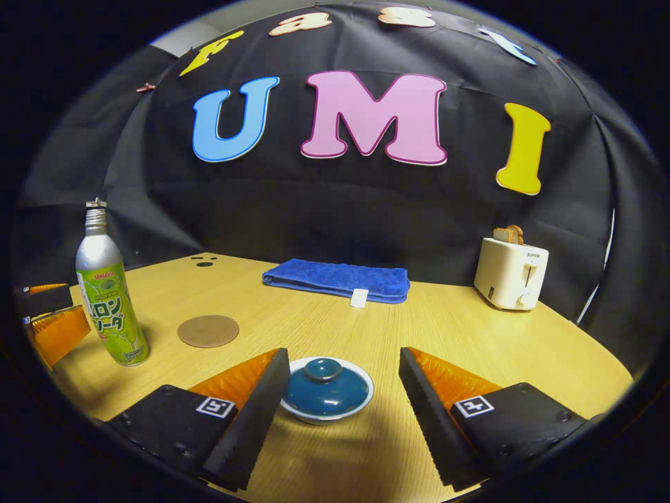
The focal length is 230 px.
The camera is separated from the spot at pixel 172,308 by 13.3 in.
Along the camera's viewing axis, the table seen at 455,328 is 13.6 in out.
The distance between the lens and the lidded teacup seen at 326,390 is 5.0 in.
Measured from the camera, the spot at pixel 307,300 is 18.8 in away.
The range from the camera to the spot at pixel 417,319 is 15.5 in.
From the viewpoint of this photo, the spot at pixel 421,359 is 4.7 in away.
